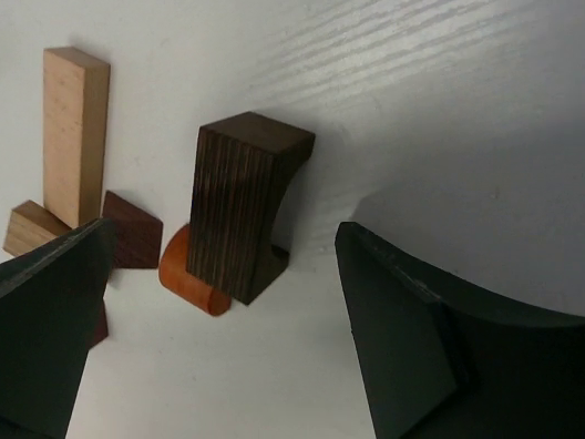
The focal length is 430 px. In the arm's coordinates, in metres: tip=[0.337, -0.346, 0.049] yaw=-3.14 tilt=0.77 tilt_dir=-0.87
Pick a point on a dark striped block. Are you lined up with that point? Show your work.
Dark striped block: at (239, 200)
Spot straight below the gripper: (224, 228)
Error right in the picture ≈ 0.007 m
Error up in the picture ≈ 0.013 m
Picture right, in the arm's axes = (cos(yaw), sin(yaw)) = (cos(-3.14), sin(-3.14)) = (-1.000, -0.002)
Picture up, in the arm's axes = (-sin(yaw), cos(yaw)) = (0.002, -1.000)
Move = error right × picture right + error up × picture up = 0.007 × (-1.000, -0.002) + 0.013 × (0.002, -1.000) = (-0.007, -0.013) m
Goal = tip + move = (0.337, -0.346) + (-0.007, -0.013) = (0.330, -0.359) m
Distance to move = √((-0.007)² + (-0.013)²) = 0.015 m
Lined up (within 0.02 m)? 0.015 < 0.02, so yes
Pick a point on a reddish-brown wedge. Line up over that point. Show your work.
Reddish-brown wedge: at (132, 228)
Spot straight below the gripper: (224, 228)
Error right in the picture ≈ -0.068 m
Error up in the picture ≈ -0.024 m
Picture right, in the arm's axes = (cos(yaw), sin(yaw)) = (cos(-3.14), sin(-3.14)) = (-1.000, -0.002)
Picture up, in the arm's axes = (-sin(yaw), cos(yaw)) = (0.002, -1.000)
Move = error right × picture right + error up × picture up = -0.068 × (-1.000, -0.002) + (-0.024) × (0.002, -1.000) = (0.068, 0.024) m
Goal = tip + move = (0.337, -0.346) + (0.068, 0.024) = (0.405, -0.322) m
Distance to move = √(0.068² + 0.024²) = 0.072 m
Lined up before moving (within 0.02 m)? 0.072 ≥ 0.02, so no
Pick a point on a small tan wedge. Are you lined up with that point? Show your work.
Small tan wedge: at (32, 228)
Spot straight below the gripper: (224, 228)
Error right in the picture ≈ -0.128 m
Error up in the picture ≈ -0.034 m
Picture right, in the arm's axes = (cos(yaw), sin(yaw)) = (cos(-3.14), sin(-3.14)) = (-1.000, -0.002)
Picture up, in the arm's axes = (-sin(yaw), cos(yaw)) = (0.002, -1.000)
Move = error right × picture right + error up × picture up = -0.128 × (-1.000, -0.002) + (-0.034) × (0.002, -1.000) = (0.128, 0.034) m
Goal = tip + move = (0.337, -0.346) + (0.128, 0.034) = (0.465, -0.312) m
Distance to move = √(0.128² + 0.034²) = 0.132 m
Lined up (within 0.02 m)? 0.132 ≥ 0.02, so no
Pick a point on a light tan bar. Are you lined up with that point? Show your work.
Light tan bar: at (75, 134)
Spot straight below the gripper: (224, 228)
Error right in the picture ≈ -0.095 m
Error up in the picture ≈ 0.019 m
Picture right, in the arm's axes = (cos(yaw), sin(yaw)) = (cos(-3.14), sin(-3.14)) = (-1.000, -0.002)
Picture up, in the arm's axes = (-sin(yaw), cos(yaw)) = (0.002, -1.000)
Move = error right × picture right + error up × picture up = -0.095 × (-1.000, -0.002) + 0.019 × (0.002, -1.000) = (0.095, -0.019) m
Goal = tip + move = (0.337, -0.346) + (0.095, -0.019) = (0.432, -0.365) m
Distance to move = √(0.095² + (-0.019)²) = 0.097 m
Lined up (within 0.02 m)? 0.097 ≥ 0.02, so no
